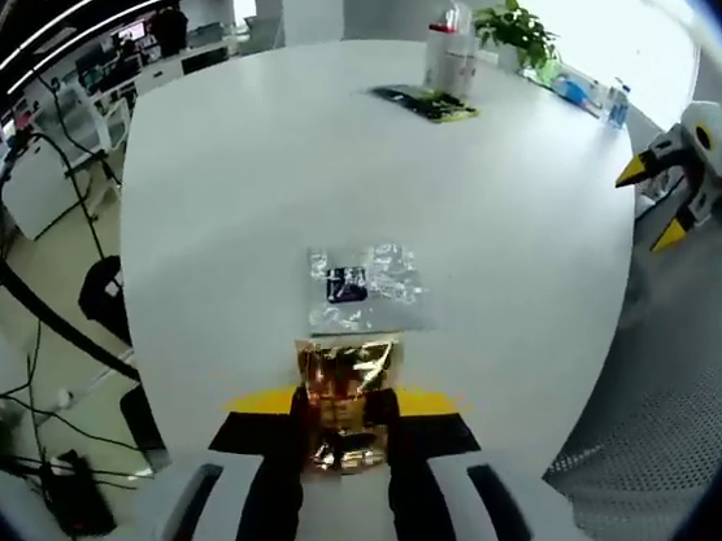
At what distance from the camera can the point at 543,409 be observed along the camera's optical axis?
116mm

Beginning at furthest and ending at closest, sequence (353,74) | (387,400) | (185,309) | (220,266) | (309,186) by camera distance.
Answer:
(353,74), (309,186), (220,266), (185,309), (387,400)

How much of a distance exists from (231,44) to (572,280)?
285.5 centimetres

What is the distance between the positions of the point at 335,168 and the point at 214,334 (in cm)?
16.9

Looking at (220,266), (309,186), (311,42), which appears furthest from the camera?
(311,42)

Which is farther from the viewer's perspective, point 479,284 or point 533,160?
point 533,160

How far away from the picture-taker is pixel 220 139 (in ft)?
0.884

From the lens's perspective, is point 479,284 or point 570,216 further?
point 570,216

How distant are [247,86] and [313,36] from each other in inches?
103.79

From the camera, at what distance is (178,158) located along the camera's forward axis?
0.814ft

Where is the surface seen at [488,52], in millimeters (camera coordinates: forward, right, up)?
(1016, 716, 1168)

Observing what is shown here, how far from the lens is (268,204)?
0.199 meters

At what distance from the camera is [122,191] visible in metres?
0.217

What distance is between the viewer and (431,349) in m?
0.138

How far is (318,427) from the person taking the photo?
0.101 metres

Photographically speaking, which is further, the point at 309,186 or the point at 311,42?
the point at 311,42

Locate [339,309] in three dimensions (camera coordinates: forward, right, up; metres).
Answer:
(0.150, -0.012, -0.021)

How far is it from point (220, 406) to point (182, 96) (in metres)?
0.644

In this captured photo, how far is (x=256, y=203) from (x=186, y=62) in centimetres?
239.9

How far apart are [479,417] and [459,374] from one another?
2.6cm

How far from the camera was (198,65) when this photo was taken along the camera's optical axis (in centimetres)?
151.1

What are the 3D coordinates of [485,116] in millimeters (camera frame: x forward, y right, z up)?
(349, 197, 238)

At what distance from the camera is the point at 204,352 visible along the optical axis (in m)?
0.129
